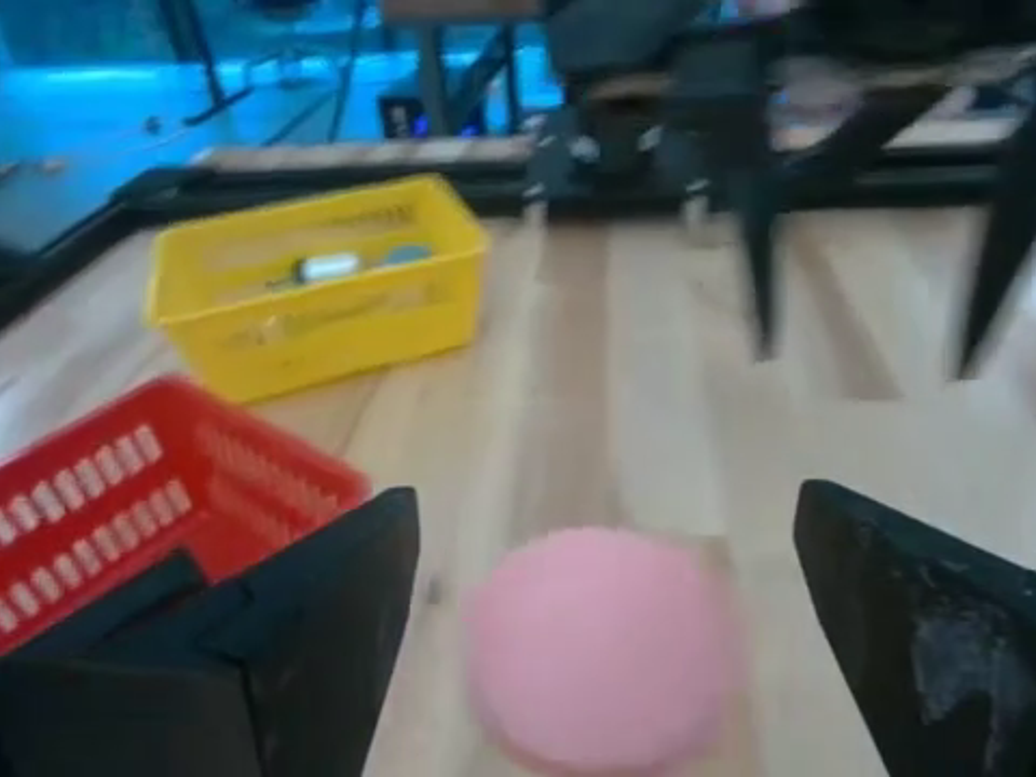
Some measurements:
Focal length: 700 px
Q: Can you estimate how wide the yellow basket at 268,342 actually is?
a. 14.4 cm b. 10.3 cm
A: a
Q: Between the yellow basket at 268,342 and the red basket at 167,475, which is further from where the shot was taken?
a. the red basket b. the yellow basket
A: b
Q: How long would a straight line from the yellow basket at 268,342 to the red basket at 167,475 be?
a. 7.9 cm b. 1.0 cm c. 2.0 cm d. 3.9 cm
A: a
